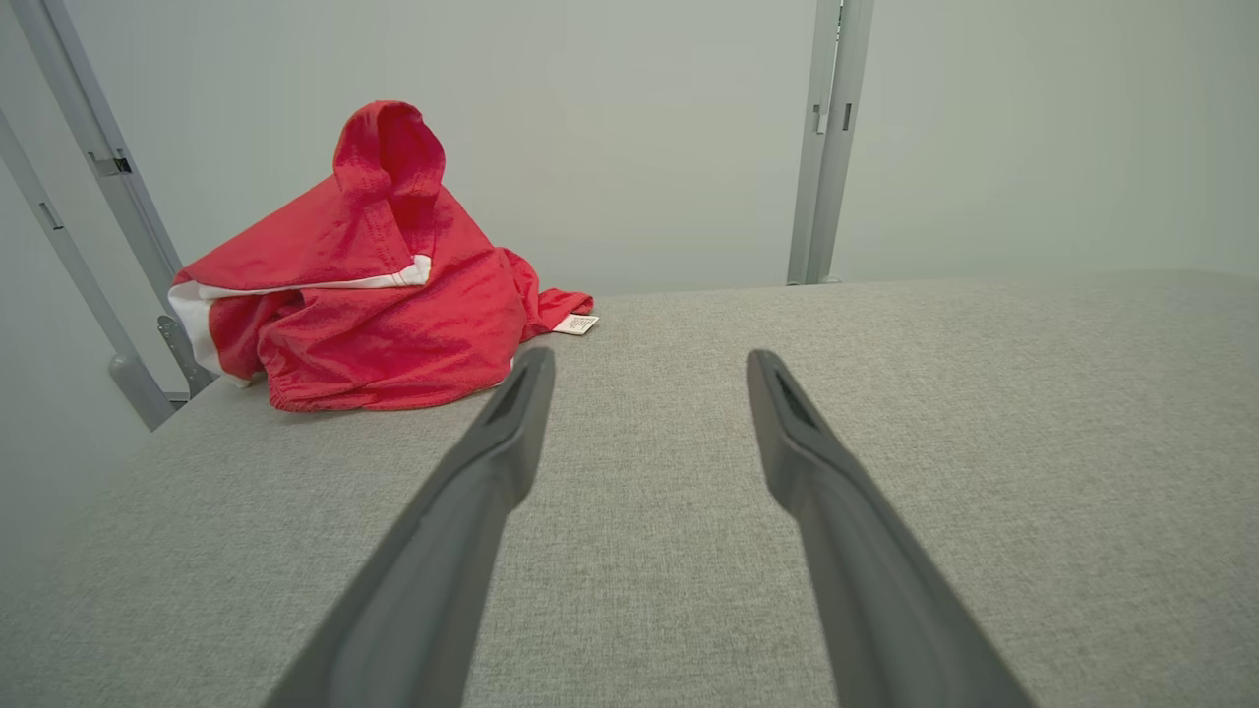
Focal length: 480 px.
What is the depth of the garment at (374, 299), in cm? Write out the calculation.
Physical span: about 18.1 cm
Endpoints: (270, 394), (468, 215)
Span in the image = sqrt((468 - 270)^2 + (394 - 215)^2) = 267 px
Depth = focal length * physical span / span in the image = 480 * 18.1 / 267 = 32.5 cm
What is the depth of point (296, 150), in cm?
66.3
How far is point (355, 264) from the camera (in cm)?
30.6
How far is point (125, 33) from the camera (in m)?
0.579
